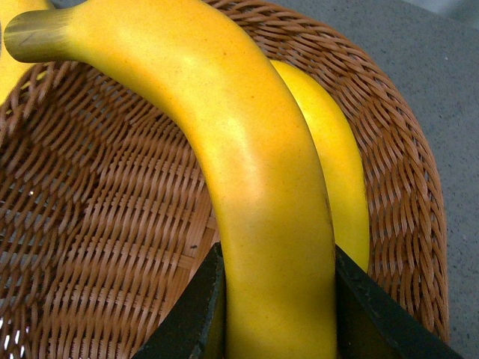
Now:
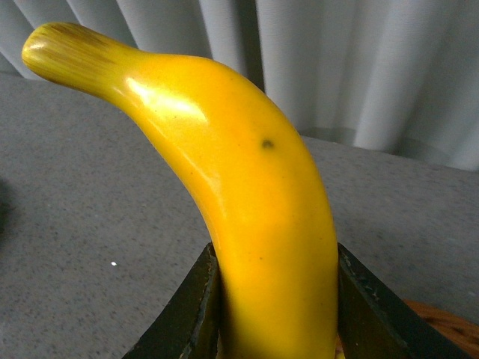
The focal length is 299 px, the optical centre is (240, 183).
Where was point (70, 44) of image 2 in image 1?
moved
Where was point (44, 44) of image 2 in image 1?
moved
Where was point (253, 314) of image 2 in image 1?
moved
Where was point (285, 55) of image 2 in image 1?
out of view
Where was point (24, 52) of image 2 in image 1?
moved
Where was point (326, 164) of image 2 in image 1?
out of view
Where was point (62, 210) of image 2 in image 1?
out of view
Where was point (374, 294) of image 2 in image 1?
on the gripper
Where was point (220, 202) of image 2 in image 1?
moved
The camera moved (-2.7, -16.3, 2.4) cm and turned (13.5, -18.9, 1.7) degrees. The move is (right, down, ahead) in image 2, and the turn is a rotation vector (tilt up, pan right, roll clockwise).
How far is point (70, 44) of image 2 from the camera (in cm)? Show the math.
In image 1: it moved, so can't triangulate
Depth by eye ≈ 8.3 cm
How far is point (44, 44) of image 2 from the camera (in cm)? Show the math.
In image 1: it moved, so can't triangulate
Depth by eye ≈ 8.3 cm
